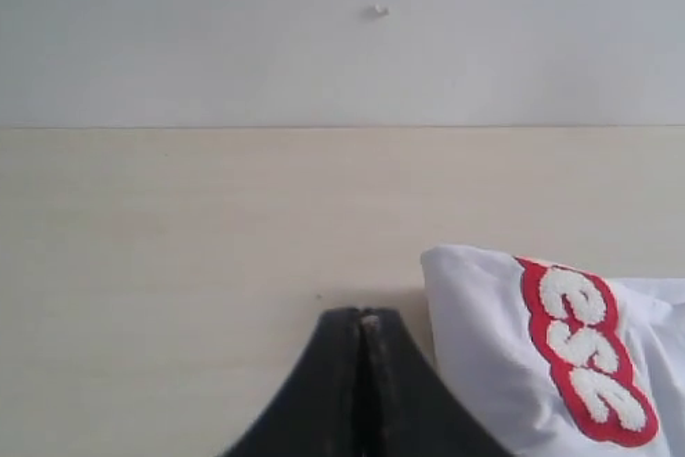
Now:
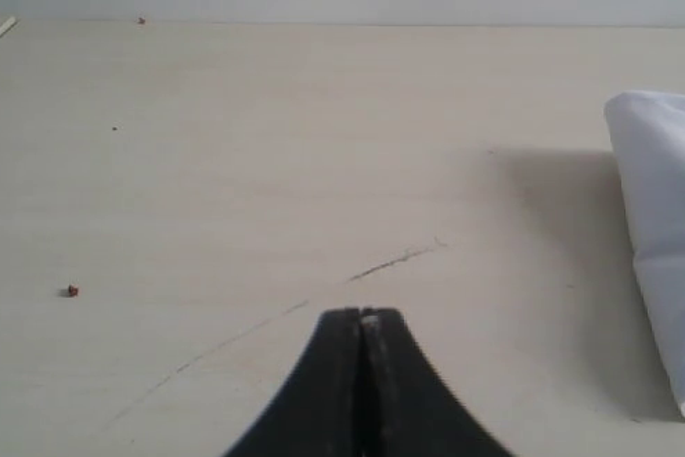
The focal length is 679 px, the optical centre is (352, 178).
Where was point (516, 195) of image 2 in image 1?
hidden
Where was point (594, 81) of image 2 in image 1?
[417, 197]
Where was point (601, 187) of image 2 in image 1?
[419, 335]
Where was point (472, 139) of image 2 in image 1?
[301, 279]
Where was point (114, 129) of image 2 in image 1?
out of view
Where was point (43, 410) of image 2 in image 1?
out of view
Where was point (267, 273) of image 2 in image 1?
out of view
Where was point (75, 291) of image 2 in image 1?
out of view
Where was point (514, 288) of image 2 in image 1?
out of view
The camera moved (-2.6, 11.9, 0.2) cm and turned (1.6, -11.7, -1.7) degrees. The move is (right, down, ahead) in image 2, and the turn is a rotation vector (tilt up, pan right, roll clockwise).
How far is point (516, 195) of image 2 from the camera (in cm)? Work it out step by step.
Same point in image 1: hidden, so can't triangulate
Depth ≈ 44.3 cm
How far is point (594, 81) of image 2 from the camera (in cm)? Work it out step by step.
Same point in image 1: (417, 197)
Lens distortion: small
Corrected for the turn = (417, 197) rotated by (-1.6, 11.7, 1.7) degrees = (561, 221)
Disparity in y = 221 − 81 = 140 px
Pixels from centre = 221 − 178 = 43 px
Depth = (focal length × move down − pixels from centre × move ahead) ÷ disparity = (679 × 11.9 − 43 × 0.2) ÷ 140 = (8080.1 − 8.6) ÷ 140 = 8071.5 ÷ 140 = 57.7 cm
